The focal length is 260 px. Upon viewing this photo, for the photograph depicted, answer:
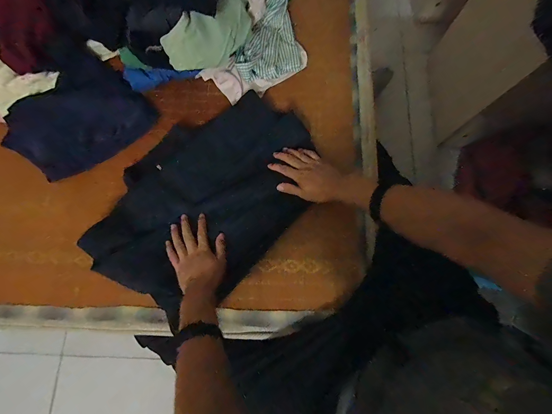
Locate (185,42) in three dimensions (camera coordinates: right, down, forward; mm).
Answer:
(-180, -329, 513)

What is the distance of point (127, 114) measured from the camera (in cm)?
69.7

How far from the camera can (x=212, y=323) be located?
445mm

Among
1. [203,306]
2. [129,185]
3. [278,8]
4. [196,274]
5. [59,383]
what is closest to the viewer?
[203,306]

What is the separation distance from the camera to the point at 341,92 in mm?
687

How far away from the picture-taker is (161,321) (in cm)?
58.0

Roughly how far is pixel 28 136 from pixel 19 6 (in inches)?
12.24

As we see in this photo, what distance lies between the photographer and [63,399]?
828 millimetres

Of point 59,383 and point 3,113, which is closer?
point 3,113

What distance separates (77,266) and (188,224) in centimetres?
28.3

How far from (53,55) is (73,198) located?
14.87 inches

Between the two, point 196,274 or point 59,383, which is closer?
point 196,274

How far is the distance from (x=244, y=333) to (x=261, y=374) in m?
0.084

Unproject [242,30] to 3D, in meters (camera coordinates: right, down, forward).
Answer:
(-0.075, -0.401, 0.586)

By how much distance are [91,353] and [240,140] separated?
87.4 cm

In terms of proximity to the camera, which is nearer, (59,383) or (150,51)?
(150,51)

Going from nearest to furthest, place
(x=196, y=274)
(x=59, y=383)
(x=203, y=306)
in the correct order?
(x=203, y=306)
(x=196, y=274)
(x=59, y=383)

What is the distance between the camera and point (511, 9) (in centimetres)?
78.4

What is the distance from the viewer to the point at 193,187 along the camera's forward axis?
0.615m

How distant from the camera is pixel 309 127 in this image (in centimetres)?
66.5

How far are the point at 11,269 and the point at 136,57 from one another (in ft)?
1.818

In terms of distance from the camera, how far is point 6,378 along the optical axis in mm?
958

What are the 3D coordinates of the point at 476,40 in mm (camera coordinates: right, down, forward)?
(746, -620, 958)
